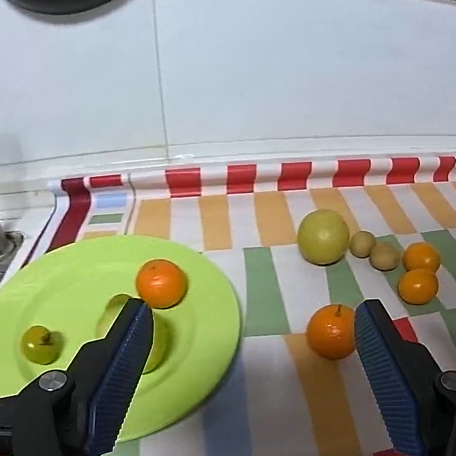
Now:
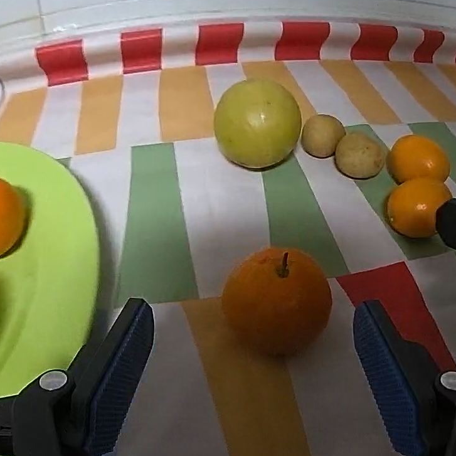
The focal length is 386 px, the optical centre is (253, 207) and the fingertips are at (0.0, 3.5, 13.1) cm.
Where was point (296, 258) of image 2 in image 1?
[344, 308]
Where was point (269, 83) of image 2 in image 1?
[331, 212]
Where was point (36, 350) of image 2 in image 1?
[201, 362]
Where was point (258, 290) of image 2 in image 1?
[324, 325]
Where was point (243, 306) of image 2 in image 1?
[316, 334]
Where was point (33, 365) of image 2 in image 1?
[200, 370]
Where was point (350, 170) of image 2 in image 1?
[378, 265]
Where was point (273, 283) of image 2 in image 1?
[332, 320]
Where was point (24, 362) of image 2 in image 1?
[193, 368]
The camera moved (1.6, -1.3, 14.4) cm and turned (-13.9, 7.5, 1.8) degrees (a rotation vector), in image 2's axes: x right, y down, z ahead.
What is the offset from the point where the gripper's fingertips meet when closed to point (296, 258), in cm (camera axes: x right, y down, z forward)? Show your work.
Same point in image 1: (344, 308)
Lens distortion: too large to triangulate
Estimated depth ≈ 13.8 cm
Right of the camera = (x − centre x) × depth ÷ focal length = (296 − 253) × 13.8 ÷ 386 = 1.5 cm
Down from the camera = (y − centre y) × depth ÷ focal length = (258 − 207) × 13.8 ÷ 386 = 1.8 cm
From the fingertips = (right, down, depth) − fingertips = (1.5, 1.8, 13.8) − (0.0, 3.5, 13.1) = (1.5, -1.7, 0.7) cm
Between the fingers? maybe
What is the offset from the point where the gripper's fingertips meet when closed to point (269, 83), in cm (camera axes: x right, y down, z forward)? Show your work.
Same point in image 1: (331, 212)
Lens distortion: too large to triangulate
Estimated depth ≈ 20.7 cm
Right of the camera ≈ 0.9 cm
Down from the camera ≈ -6.9 cm
From the fingertips = (right, down, depth) − fingertips = (0.9, -6.9, 20.7) − (0.0, 3.5, 13.1) = (0.9, -10.4, 7.6) cm
Between the fingers? no
